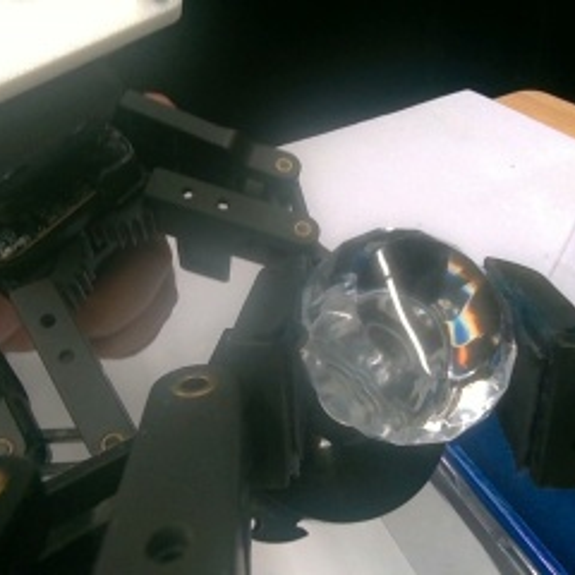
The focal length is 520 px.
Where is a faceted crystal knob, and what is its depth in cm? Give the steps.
Pixel: (408, 348)
Opposite edges: (408, 231), (408, 444)
Size in the image = 444 − 231 = 213 px
True size ≈ 3.7 cm
Distance from the camera = focal length × true size / size in the image = 520 × 3.7 / 213 = 9.0 cm
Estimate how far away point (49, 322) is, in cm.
12.6
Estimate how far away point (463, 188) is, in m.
0.43
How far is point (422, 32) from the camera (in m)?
1.02
